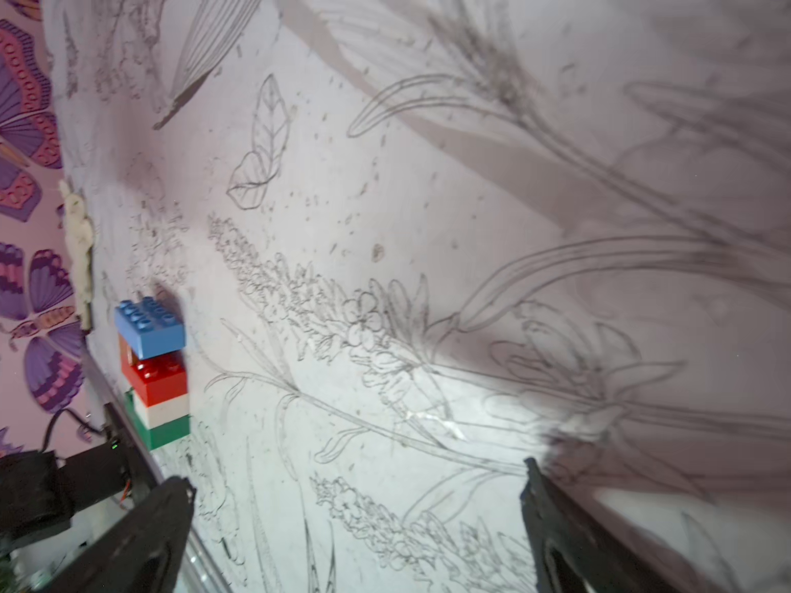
In which lateral direction, left or right, does the green brick sit relative to the gripper?
left

Depth of the green brick from the viewer (inches)? Round it.
about 11 inches

